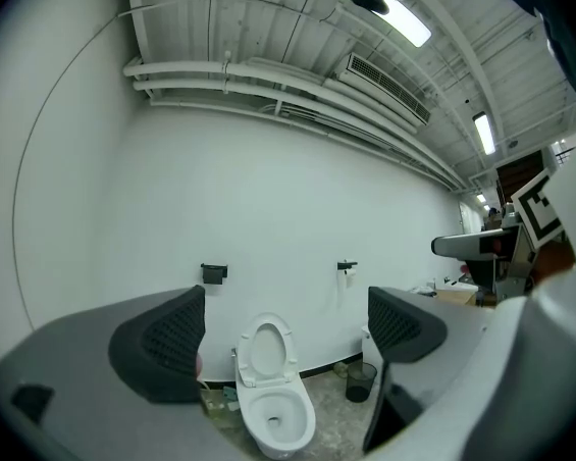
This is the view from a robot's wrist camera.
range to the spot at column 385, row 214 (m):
1.69
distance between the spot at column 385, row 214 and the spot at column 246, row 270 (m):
1.69
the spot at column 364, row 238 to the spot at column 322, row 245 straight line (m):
0.53
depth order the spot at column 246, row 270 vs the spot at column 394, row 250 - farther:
spot at column 394, row 250
